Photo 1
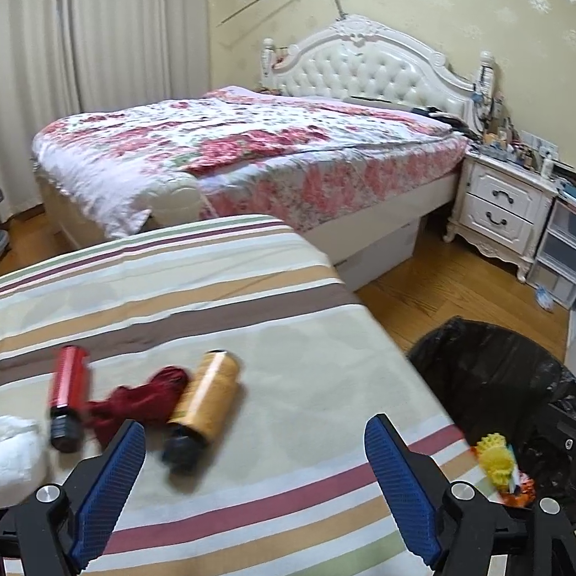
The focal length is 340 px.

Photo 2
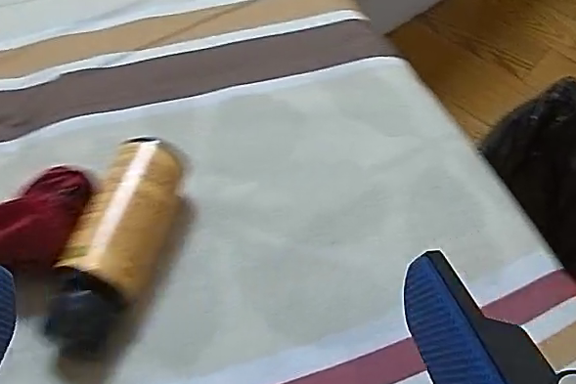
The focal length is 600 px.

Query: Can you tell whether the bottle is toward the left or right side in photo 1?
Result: left
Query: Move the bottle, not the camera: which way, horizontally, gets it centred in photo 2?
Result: right
